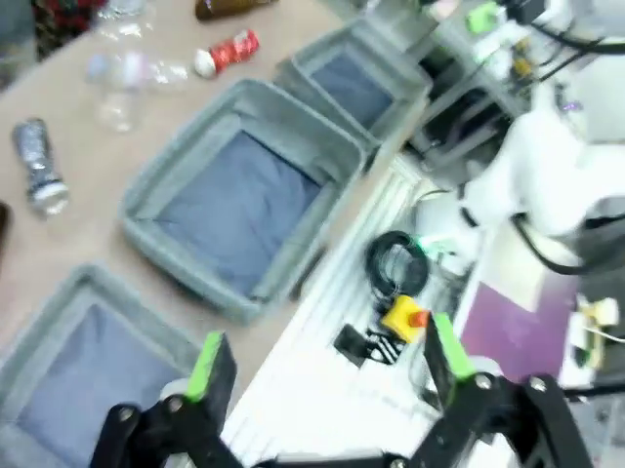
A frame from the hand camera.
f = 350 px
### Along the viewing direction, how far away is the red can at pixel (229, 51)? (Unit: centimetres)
54.0 cm.

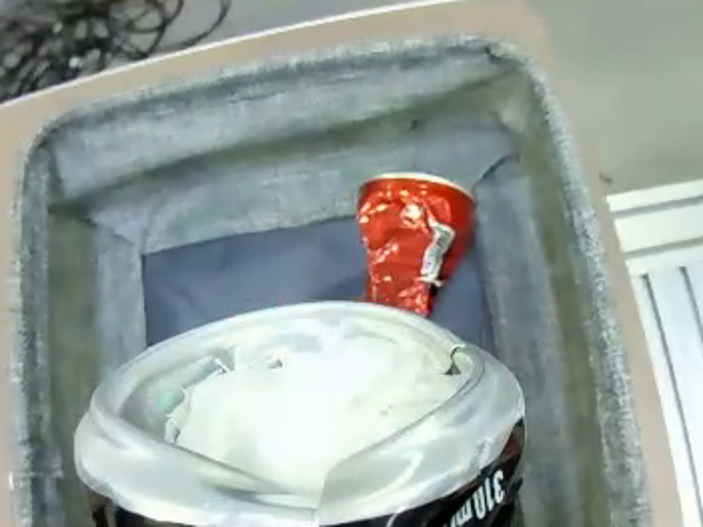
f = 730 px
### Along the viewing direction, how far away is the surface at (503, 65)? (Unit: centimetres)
29.3 cm.

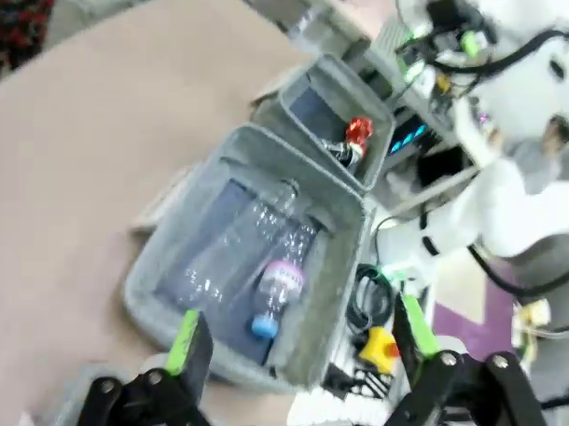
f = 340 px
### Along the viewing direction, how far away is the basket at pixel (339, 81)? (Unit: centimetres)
70.1 cm.

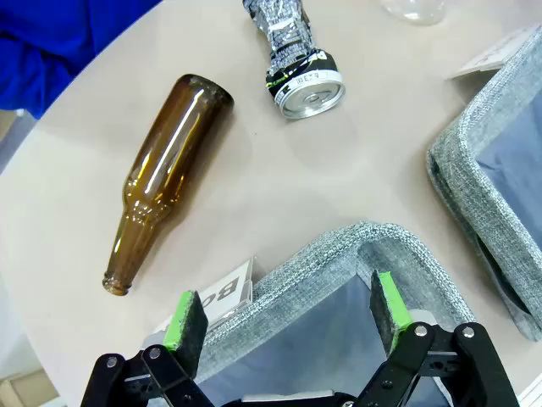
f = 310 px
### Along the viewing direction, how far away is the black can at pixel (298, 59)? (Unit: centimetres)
21.3 cm.

